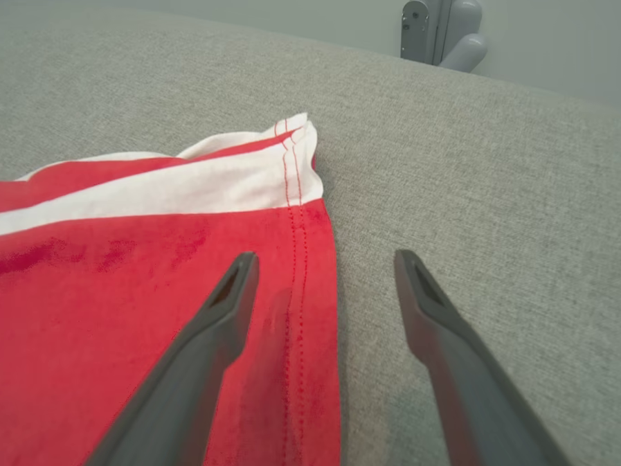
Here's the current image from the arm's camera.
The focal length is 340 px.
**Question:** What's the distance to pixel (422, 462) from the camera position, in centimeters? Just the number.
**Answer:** 11.1

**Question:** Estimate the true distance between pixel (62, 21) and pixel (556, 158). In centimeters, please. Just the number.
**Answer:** 40.2

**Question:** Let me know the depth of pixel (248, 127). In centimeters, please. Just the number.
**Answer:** 19.2

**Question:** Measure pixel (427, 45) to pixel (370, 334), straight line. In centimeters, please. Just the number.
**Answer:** 42.3

